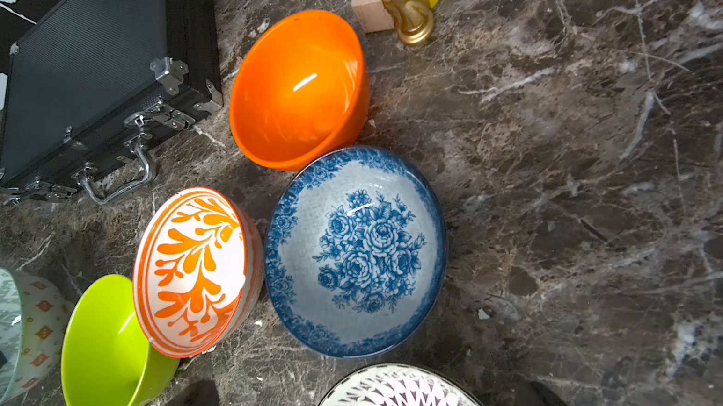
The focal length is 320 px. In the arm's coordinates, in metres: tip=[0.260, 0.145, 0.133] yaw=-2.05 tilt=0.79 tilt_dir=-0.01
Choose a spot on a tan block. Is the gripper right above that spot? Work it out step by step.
Tan block: at (370, 12)
Going straight down, the gripper lands at: (444, 339)
Gap right in the image: about -0.041 m
Gap up in the image: about 0.233 m
Image right, in the arm's axes = (cos(yaw), sin(yaw)) = (cos(-2.05), sin(-2.05)) = (-0.461, -0.887)
Image up, in the arm's axes = (-sin(yaw), cos(yaw)) = (0.887, -0.461)
Move = gap right * image right + gap up * image up = -0.041 * (-0.461, -0.887) + 0.233 * (0.887, -0.461) = (0.226, -0.071) m
New position = tip + move = (0.260, 0.145) + (0.226, -0.071) = (0.486, 0.074) m
Length of the move = sqrt(0.226^2 + (-0.071)^2) = 0.237 m
Lined up (within 0.02 m)? 0.237 >= 0.02, so no
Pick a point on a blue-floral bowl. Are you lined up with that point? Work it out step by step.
Blue-floral bowl: at (358, 231)
Going straight down, the gripper lands at: (444, 339)
Gap right in the image: about -0.057 m
Gap up in the image: about 0.069 m
Image right, in the arm's axes = (cos(yaw), sin(yaw)) = (cos(-2.05), sin(-2.05)) = (-0.461, -0.887)
Image up, in the arm's axes = (-sin(yaw), cos(yaw)) = (0.887, -0.461)
Move = gap right * image right + gap up * image up = -0.057 * (-0.461, -0.887) + 0.069 * (0.887, -0.461) = (0.087, 0.019) m
New position = tip + move = (0.260, 0.145) + (0.087, 0.019) = (0.347, 0.164) m
Length of the move = sqrt(0.087^2 + 0.019^2) = 0.089 m
Lined up (within 0.02 m)? 0.089 >= 0.02, so no
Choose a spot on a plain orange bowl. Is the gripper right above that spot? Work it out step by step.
Plain orange bowl: at (298, 106)
Going straight down, the gripper lands at: (444, 339)
Gap right in the image: about -0.105 m
Gap up in the image: about 0.167 m
Image right, in the arm's axes = (cos(yaw), sin(yaw)) = (cos(-2.05), sin(-2.05)) = (-0.461, -0.887)
Image up, in the arm's axes = (-sin(yaw), cos(yaw)) = (0.887, -0.461)
Move = gap right * image right + gap up * image up = -0.105 * (-0.461, -0.887) + 0.167 * (0.887, -0.461) = (0.197, 0.016) m
New position = tip + move = (0.260, 0.145) + (0.197, 0.016) = (0.457, 0.161) m
Length of the move = sqrt(0.197^2 + 0.016^2) = 0.198 m
Lined up (within 0.02 m)? 0.198 >= 0.02, so no
